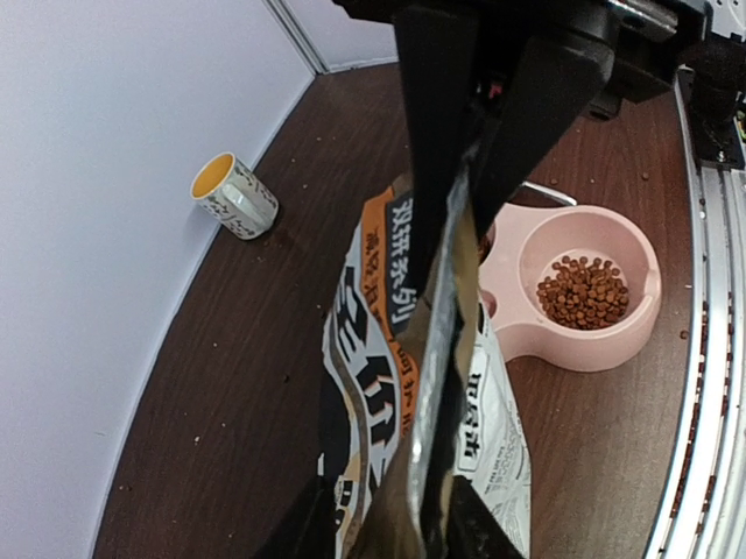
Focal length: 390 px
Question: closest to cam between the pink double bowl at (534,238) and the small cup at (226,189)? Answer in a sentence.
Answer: The pink double bowl at (534,238) and the small cup at (226,189) differ in depth, and the closer of them is the pink double bowl.

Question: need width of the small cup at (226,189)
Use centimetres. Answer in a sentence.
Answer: The span of the small cup at (226,189) from edge to edge is 8.4 centimetres.

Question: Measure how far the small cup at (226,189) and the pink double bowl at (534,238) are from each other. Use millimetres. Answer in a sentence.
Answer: The vector from the small cup at (226,189) to the pink double bowl at (534,238) has a length of 396 millimetres.

